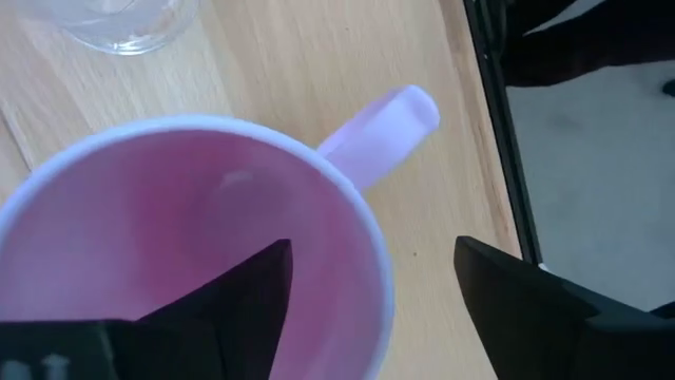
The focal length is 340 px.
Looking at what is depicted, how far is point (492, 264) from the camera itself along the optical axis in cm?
8.4

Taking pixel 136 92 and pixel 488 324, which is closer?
pixel 488 324

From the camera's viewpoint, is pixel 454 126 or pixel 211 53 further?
pixel 454 126

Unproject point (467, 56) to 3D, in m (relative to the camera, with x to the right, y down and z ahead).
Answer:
(0.119, -0.128, 0.318)

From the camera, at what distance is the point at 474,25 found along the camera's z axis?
1.027 ft

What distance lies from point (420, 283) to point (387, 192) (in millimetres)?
52

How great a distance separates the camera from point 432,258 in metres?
0.179

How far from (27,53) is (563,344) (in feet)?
0.665

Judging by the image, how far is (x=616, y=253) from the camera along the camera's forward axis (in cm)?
38.7

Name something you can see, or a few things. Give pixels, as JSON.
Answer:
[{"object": "pink-purple mug", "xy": [190, 232]}]

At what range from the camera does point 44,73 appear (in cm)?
14.0

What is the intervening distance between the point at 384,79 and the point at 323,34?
3.5 centimetres

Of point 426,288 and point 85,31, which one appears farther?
point 426,288

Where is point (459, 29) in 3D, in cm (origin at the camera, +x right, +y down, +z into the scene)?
(10.9, -15.2, 31.4)

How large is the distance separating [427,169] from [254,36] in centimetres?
10.2

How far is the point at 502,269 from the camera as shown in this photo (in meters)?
0.080

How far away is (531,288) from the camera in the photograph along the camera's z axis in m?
0.070

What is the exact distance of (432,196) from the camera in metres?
0.174
